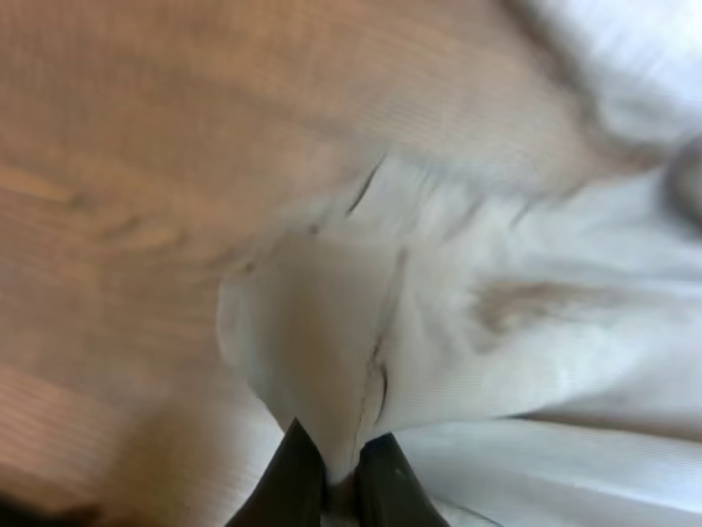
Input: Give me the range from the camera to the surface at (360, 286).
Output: 27.5 cm
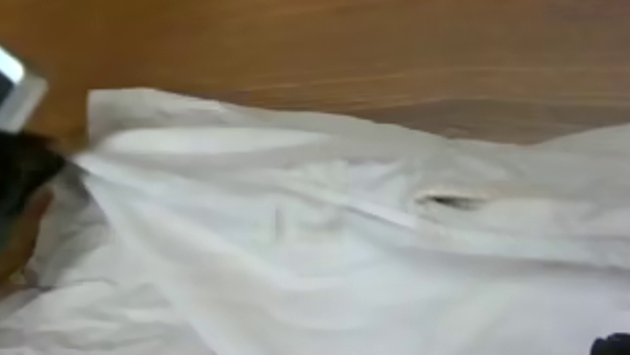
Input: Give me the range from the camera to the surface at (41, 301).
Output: 45.6 cm
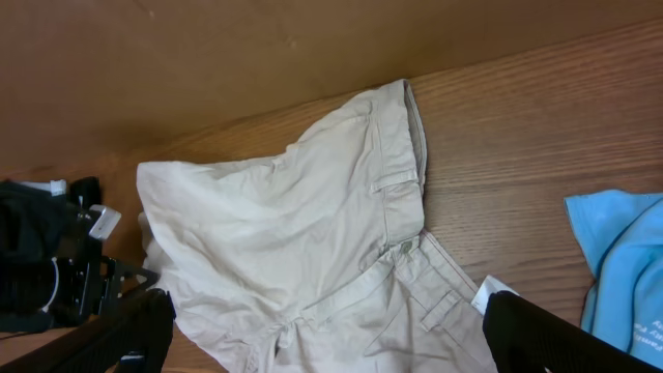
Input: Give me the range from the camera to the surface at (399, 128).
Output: 39.7 cm
